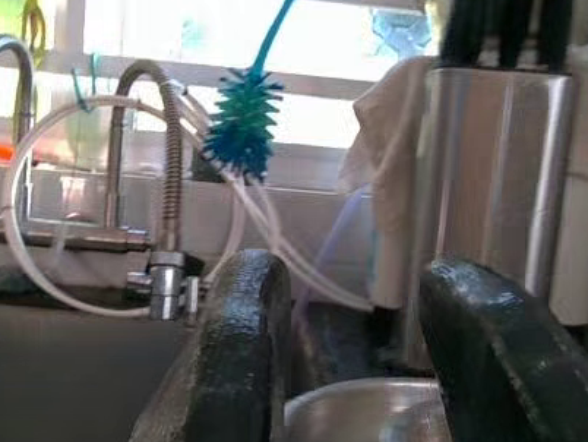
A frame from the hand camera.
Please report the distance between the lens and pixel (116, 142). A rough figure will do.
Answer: Approximately 23 in.
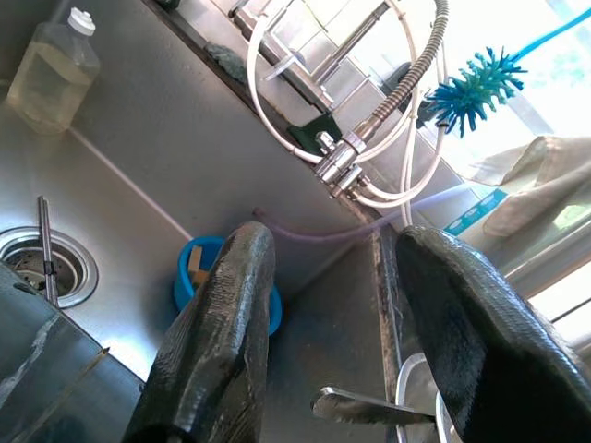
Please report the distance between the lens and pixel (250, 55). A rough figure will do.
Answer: Approximately 18 in.
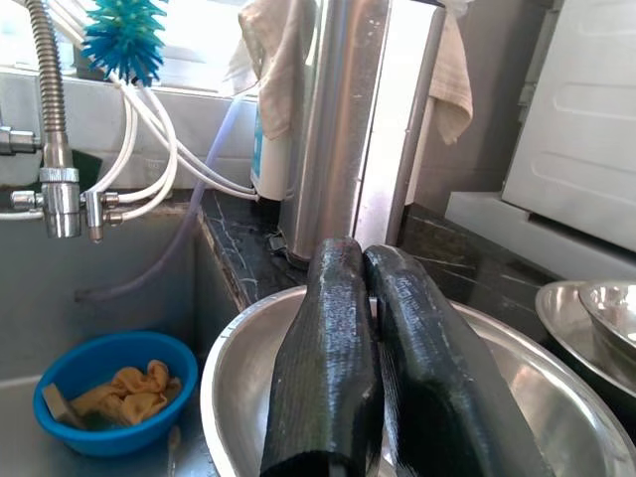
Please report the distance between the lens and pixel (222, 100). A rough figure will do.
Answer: Approximately 19 in.
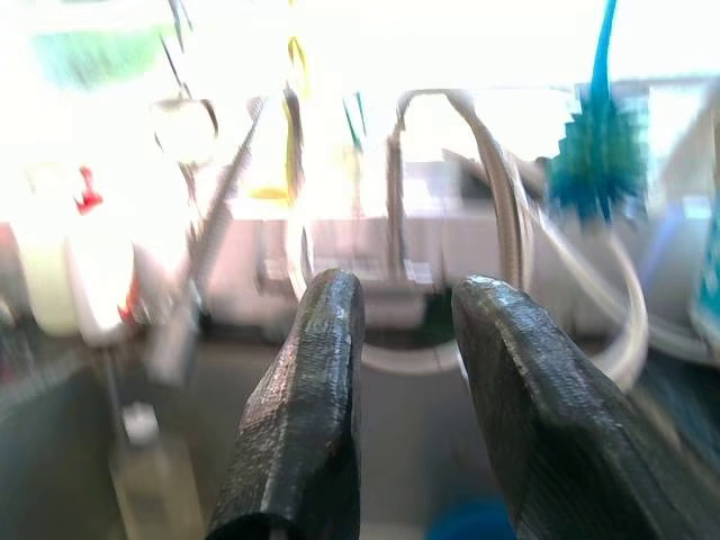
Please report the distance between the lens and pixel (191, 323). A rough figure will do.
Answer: Approximately 10 in.
